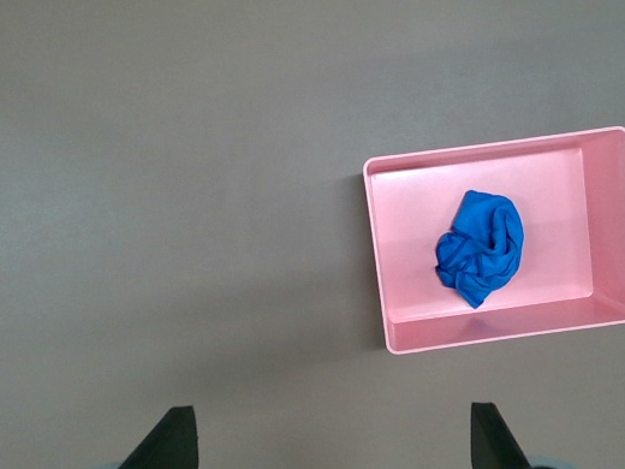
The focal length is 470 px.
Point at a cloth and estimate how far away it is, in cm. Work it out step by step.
Location: (480, 253)
Edge pixels: (458, 290), (509, 200)
Span in pixels = √((509 − 458)² + (290 − 200)²) = 103 px
Real span ≈ 13.8 cm
Distance = focal length × real span ÷ span in pixels = 470 × 13.8 ÷ 103 = 63.0 cm
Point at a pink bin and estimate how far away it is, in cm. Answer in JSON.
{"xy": [566, 182], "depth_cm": 65.3}
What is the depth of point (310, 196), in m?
0.65
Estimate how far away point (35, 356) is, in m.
0.67
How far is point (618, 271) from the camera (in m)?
0.61
